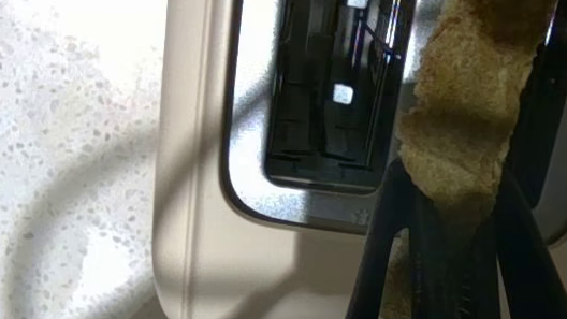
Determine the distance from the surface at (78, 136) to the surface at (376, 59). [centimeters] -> Approximately 21.1 cm.
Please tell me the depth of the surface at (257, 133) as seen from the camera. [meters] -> 0.170 m, roughly.
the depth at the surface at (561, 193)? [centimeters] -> Maybe 17.5 cm.
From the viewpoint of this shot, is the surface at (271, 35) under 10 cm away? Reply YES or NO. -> NO
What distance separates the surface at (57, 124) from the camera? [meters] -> I'd say 0.339 m.
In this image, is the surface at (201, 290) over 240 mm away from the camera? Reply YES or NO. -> NO
